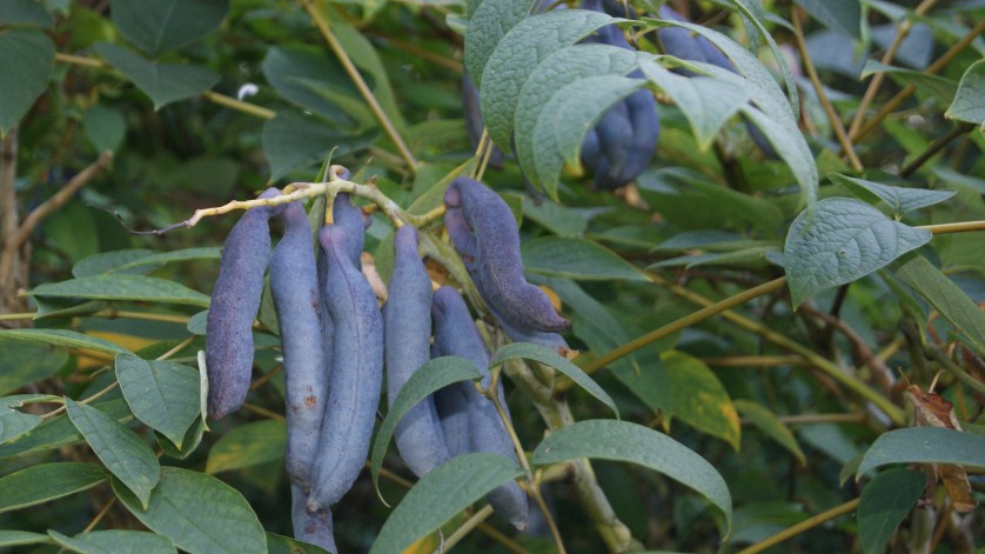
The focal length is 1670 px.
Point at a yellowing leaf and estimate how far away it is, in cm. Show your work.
Pixel: (701, 398)
Edge pixels: (664, 352), (739, 448)
Apparent span = sqrt((739 - 664)^2 + (448 - 352)^2) = 122 px
Real span: about 6.1 cm
Distance from the camera = focal length * real span / apparent span = 1670 * 6.1 / 122 = 83.5 cm
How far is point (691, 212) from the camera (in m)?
0.831
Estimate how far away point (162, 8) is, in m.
0.869
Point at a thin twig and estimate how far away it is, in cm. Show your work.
Pixel: (359, 81)
Edge pixels: (308, 1), (415, 172)
Apparent span = sqrt((415 - 308)^2 + (172 - 1)^2) = 202 px
Real span: about 10.0 cm
Distance from the camera = focal length * real span / apparent span = 1670 * 10.0 / 202 = 82.7 cm
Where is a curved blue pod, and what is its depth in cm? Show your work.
Pixel: (346, 373)
Edge pixels: (341, 498), (343, 227)
Apparent span = sqrt((343 - 341)^2 + (498 - 227)^2) = 271 px
Real span: about 9.6 cm
Distance from the camera = focal length * real span / apparent span = 1670 * 9.6 / 271 = 59.2 cm
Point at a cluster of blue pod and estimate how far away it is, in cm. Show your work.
Pixel: (370, 344)
Edge pixels: (208, 372), (554, 308)
Apparent span = sqrt((554 - 208)^2 + (372 - 308)^2) = 352 px
Real span: about 12.8 cm
Distance from the camera = focal length * real span / apparent span = 1670 * 12.8 / 352 = 60.7 cm
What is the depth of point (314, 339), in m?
0.592
